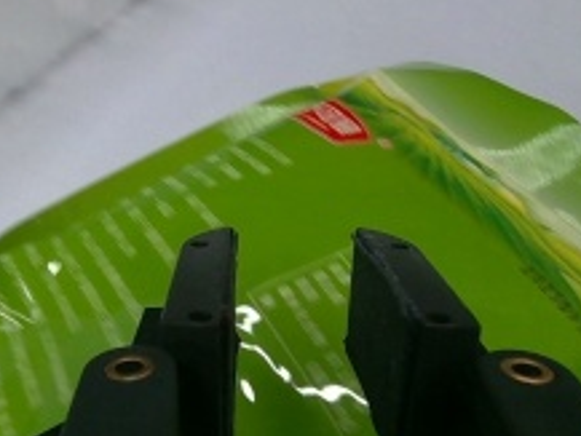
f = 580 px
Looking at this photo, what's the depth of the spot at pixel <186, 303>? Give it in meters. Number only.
0.080
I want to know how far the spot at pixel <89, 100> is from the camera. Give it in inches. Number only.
9.2
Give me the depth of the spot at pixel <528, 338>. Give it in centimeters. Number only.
14.5
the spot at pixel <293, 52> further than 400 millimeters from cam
no
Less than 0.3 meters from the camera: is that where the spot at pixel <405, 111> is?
yes
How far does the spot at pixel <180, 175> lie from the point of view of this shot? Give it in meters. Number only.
0.173
